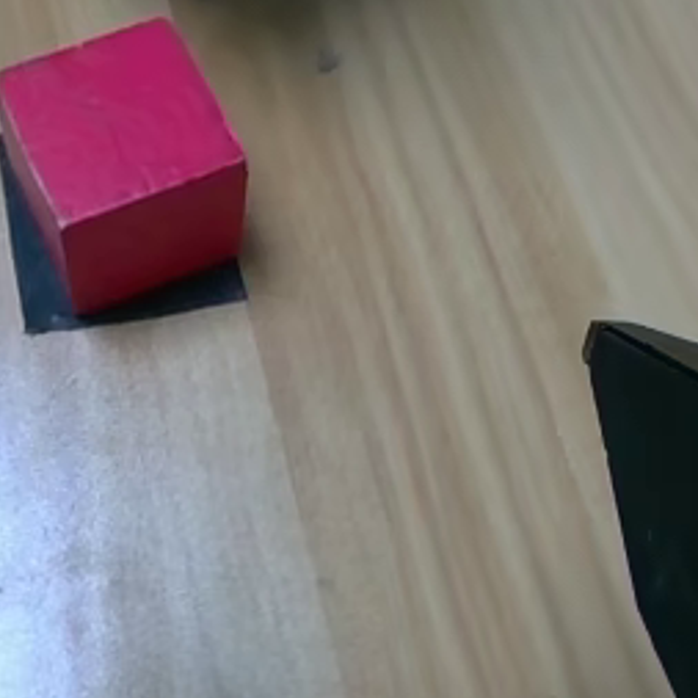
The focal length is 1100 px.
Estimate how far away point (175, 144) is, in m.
0.22
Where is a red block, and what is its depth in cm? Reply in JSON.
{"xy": [128, 158], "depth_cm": 21.6}
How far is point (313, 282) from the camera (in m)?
0.24
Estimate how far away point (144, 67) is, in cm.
22.7
